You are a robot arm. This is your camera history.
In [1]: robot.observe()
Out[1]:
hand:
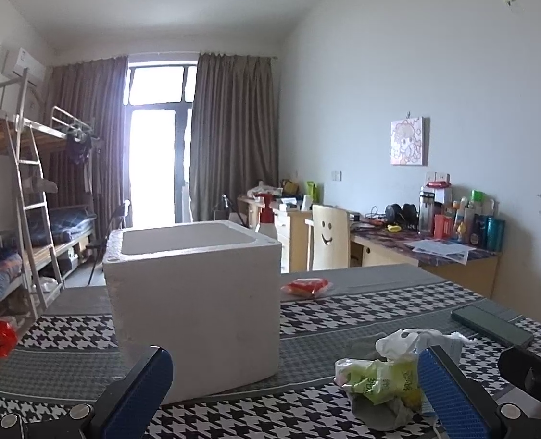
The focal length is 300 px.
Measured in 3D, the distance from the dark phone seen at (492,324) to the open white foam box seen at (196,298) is 0.475 m.
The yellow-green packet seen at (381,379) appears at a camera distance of 0.231 m.
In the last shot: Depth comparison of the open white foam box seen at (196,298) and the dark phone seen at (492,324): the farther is the dark phone.
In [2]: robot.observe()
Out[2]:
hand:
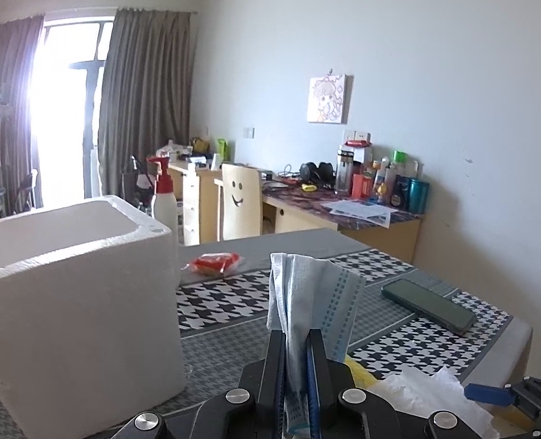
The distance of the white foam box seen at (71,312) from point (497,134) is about 1.329 m.
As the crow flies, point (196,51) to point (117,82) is 1.089 m.
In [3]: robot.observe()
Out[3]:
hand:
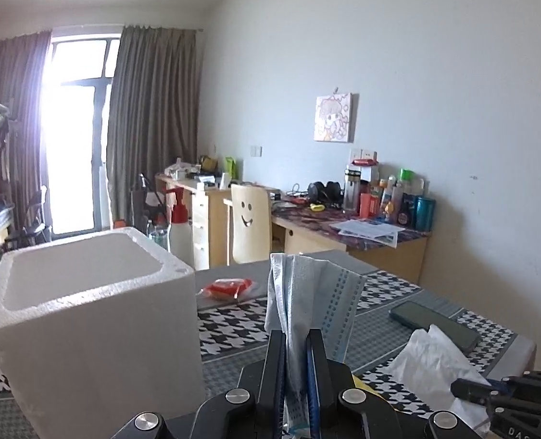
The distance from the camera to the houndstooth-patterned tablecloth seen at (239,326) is 0.424 m.
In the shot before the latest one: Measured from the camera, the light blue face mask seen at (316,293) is 0.122 m away.
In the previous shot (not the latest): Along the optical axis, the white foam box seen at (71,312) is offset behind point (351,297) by 0.026 m.
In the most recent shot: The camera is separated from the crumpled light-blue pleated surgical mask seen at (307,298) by 0.119 m.
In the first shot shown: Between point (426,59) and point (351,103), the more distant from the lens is point (351,103).
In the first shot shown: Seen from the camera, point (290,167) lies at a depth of 3.648 m.
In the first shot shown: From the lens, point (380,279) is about 0.664 m away.
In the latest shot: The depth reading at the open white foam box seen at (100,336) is 0.168 m.
